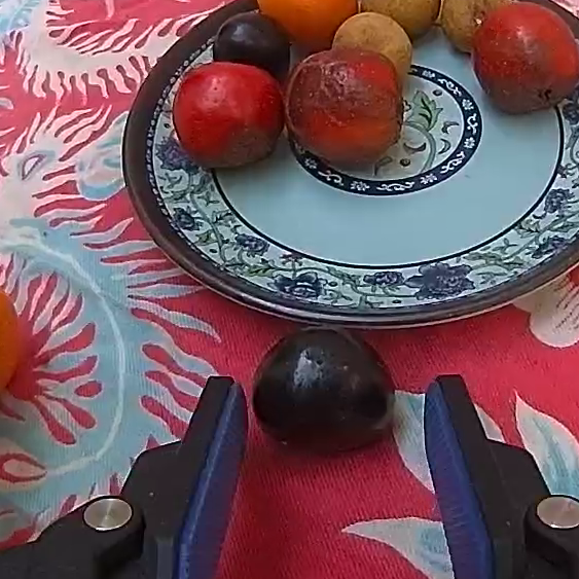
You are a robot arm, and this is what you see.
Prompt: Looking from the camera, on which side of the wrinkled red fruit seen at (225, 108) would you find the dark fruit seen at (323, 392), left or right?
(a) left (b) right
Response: b

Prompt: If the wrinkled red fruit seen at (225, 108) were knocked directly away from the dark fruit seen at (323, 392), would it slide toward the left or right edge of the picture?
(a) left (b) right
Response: a

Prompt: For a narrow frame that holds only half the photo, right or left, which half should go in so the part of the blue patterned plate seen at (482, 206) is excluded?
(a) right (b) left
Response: b

